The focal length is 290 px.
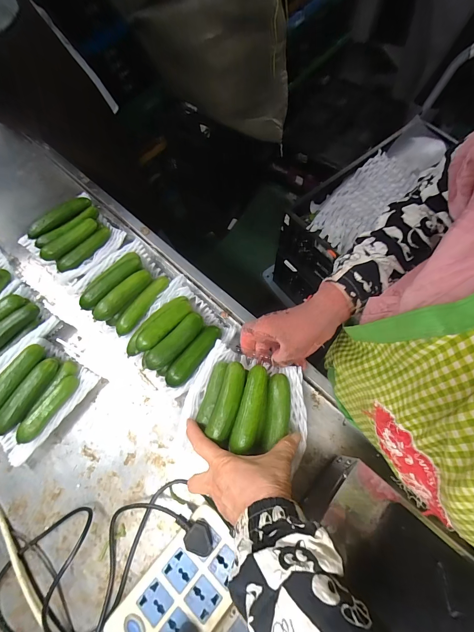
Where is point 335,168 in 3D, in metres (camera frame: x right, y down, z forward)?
(0.483, -0.727, 1.446)

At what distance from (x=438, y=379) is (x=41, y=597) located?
0.53 m

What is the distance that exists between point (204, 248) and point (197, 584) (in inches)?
59.13

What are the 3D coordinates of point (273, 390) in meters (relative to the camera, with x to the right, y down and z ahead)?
(0.046, 0.096, 0.375)

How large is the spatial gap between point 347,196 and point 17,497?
1.01 meters

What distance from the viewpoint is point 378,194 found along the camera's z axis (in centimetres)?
91.0

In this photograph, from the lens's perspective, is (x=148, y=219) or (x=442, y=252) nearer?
(x=442, y=252)

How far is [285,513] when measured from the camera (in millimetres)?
246

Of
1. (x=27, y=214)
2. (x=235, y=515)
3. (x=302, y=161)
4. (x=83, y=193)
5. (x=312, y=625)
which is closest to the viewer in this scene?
(x=312, y=625)

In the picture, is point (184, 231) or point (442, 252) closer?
point (442, 252)

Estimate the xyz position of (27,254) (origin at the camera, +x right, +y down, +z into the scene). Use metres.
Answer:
(-0.418, -0.123, 0.587)

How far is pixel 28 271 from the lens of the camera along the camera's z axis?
57.4 centimetres

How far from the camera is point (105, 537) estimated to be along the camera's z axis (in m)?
0.40

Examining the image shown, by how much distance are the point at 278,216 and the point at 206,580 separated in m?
1.21

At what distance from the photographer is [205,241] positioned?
1655mm

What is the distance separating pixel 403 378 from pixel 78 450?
45.7 cm

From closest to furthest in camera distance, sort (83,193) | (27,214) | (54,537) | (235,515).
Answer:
(235,515) < (54,537) < (83,193) < (27,214)

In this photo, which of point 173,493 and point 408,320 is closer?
point 408,320

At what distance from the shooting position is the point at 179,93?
114.3cm

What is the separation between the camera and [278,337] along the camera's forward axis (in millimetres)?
371

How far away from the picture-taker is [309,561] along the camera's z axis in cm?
21.5

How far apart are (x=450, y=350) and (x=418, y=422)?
0.08m

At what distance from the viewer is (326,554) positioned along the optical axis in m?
0.23
